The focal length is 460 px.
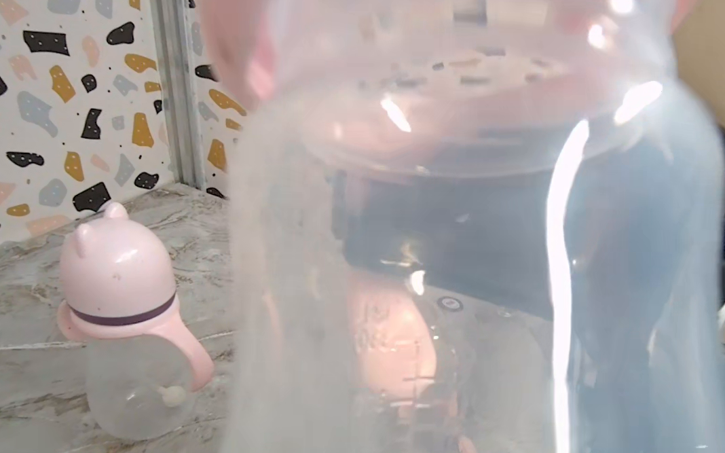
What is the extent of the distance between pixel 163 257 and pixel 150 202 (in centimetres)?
45.0

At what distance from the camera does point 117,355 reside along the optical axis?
1.357 feet

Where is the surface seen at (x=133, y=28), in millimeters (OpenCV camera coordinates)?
(-309, -254, 798)

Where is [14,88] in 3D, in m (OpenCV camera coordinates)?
(-0.393, -0.141, 0.680)

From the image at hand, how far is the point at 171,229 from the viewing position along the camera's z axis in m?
0.757

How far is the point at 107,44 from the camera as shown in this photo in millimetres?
768

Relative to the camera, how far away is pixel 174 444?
43.8 centimetres

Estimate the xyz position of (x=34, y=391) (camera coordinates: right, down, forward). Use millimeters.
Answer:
(-294, 147, 483)

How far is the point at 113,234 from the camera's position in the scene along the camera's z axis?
1.250 feet

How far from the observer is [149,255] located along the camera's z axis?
1.268ft

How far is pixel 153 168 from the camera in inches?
34.64

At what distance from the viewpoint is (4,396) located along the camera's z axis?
47.7 centimetres

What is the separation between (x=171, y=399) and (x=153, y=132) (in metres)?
0.517

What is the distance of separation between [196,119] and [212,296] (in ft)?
1.226

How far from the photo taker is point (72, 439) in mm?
440
